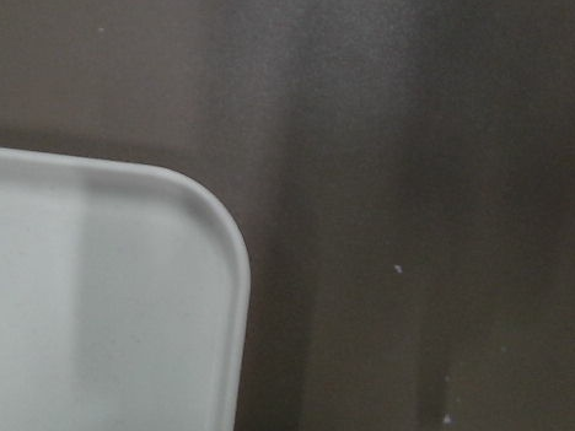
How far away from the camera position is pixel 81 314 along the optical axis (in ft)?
0.587

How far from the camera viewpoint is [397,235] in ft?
0.596

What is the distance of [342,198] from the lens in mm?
182

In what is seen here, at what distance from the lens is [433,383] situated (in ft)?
0.591

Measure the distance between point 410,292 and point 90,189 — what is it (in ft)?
0.353

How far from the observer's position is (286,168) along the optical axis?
18.2 cm

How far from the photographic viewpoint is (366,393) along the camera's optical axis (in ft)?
0.590

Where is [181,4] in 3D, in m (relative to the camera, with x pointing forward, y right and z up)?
(0.184, -0.035, 0.069)

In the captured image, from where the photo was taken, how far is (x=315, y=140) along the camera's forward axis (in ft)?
0.599

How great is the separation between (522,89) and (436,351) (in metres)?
0.087

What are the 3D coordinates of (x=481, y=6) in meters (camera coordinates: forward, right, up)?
(0.185, 0.061, 0.066)

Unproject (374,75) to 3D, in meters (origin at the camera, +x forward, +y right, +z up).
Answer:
(0.183, 0.027, 0.044)

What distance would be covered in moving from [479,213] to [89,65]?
0.439ft

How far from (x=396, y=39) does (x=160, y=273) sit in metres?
0.106

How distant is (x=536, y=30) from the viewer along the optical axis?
0.185 metres

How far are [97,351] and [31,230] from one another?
0.148 feet

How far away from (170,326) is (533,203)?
0.395 feet

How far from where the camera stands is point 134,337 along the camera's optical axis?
0.587 feet
